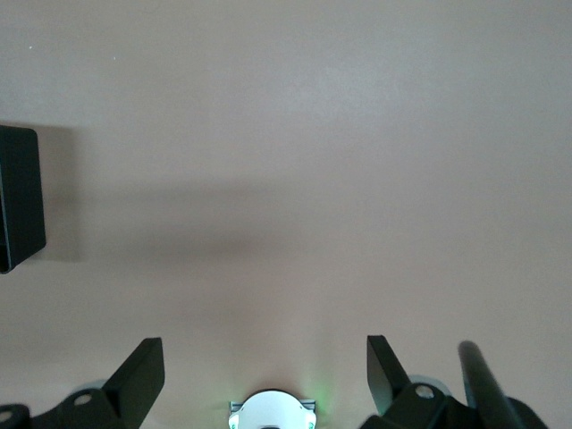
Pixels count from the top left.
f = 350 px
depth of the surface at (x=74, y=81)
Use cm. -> 58.5 cm
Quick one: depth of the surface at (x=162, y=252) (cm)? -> 66.0 cm
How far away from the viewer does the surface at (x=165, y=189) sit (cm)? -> 63.0 cm
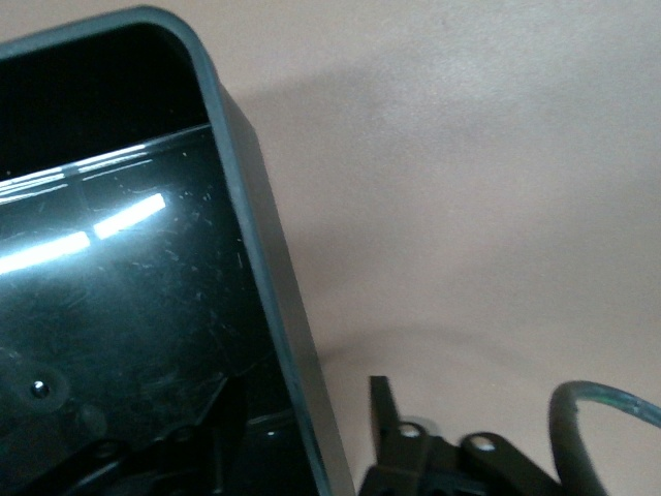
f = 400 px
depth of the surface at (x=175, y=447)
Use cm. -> 10.9 cm
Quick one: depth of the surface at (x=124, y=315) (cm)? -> 20.1 cm
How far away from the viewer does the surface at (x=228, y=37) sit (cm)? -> 18.2 cm
